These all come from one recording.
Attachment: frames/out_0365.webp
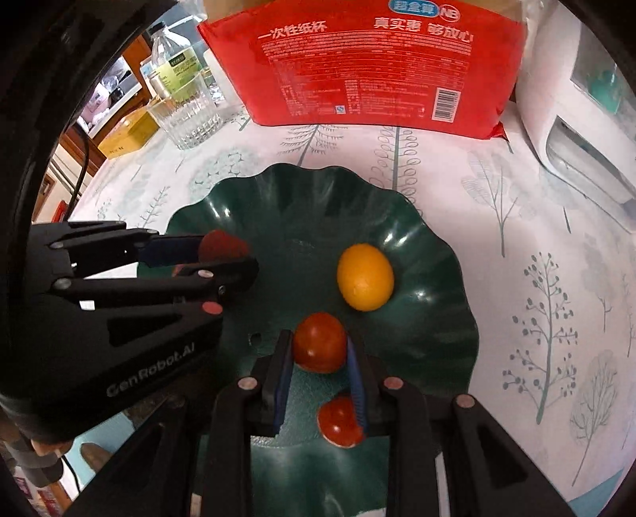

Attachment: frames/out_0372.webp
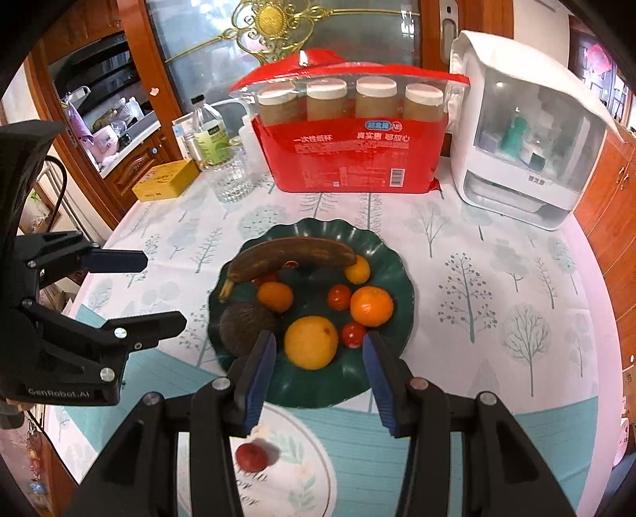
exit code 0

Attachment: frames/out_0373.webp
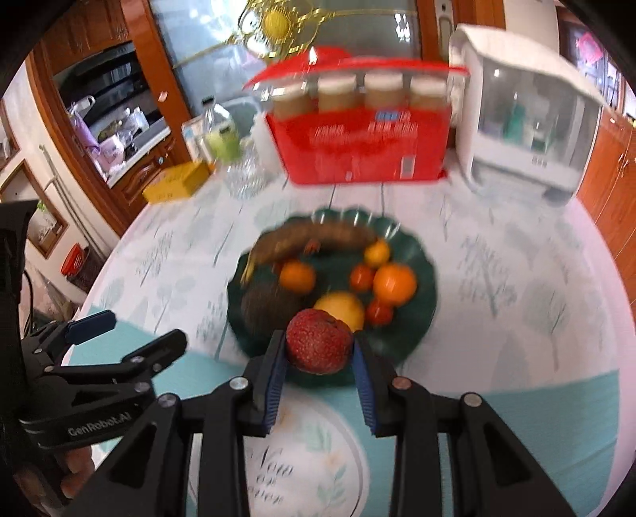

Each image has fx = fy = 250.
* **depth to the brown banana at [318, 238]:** 26.5 cm
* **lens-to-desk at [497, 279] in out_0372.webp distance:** 27.3 cm
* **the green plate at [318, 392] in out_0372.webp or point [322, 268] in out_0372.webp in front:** the green plate at [318, 392] in out_0372.webp
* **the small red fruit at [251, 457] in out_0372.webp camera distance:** 17.6 cm
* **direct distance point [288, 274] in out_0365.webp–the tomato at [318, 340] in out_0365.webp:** 5.9 cm
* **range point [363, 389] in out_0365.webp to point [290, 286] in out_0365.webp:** 9.0 cm
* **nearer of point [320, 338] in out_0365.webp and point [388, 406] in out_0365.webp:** point [388, 406] in out_0365.webp
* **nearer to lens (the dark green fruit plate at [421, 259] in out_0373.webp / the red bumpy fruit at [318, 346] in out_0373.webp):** the red bumpy fruit
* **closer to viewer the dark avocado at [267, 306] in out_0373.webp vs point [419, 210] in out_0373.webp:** the dark avocado at [267, 306] in out_0373.webp
